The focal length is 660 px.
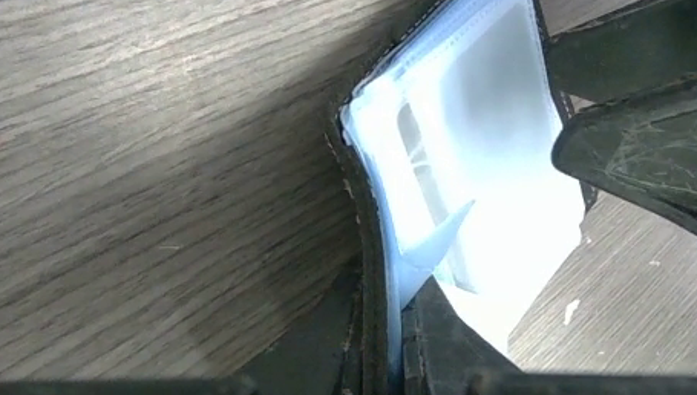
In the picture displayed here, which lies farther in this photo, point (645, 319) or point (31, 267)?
point (645, 319)

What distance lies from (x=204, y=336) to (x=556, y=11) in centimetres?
14.2

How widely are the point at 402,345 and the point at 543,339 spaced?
15.3 cm

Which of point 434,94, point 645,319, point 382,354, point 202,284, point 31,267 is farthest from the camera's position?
point 645,319

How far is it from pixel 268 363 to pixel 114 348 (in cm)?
5.9

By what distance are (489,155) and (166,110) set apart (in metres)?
0.089

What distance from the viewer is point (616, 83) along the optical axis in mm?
184

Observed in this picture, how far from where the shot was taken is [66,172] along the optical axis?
12.1 cm

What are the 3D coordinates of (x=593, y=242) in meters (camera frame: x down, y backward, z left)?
(0.017, -0.245, -0.093)

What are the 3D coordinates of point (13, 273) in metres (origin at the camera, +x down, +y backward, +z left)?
(0.013, -0.120, 0.058)

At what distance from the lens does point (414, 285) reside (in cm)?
12.2

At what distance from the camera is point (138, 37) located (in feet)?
0.407

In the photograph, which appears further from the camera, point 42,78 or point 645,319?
point 645,319

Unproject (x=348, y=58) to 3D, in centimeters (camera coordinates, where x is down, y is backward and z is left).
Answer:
(-3.2, -15.5, 0.0)

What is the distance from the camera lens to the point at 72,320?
12.8cm

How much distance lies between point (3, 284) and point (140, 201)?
27 millimetres

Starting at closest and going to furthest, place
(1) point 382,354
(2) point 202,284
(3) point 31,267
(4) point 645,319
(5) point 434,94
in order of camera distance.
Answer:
(1) point 382,354
(3) point 31,267
(2) point 202,284
(5) point 434,94
(4) point 645,319

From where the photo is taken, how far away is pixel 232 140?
0.462 ft

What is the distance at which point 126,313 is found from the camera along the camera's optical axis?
13.4 centimetres

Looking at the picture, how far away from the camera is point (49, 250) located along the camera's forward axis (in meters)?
0.123

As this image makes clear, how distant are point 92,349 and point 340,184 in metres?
0.065

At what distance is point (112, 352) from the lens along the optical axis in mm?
134

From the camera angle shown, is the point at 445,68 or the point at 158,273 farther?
the point at 445,68
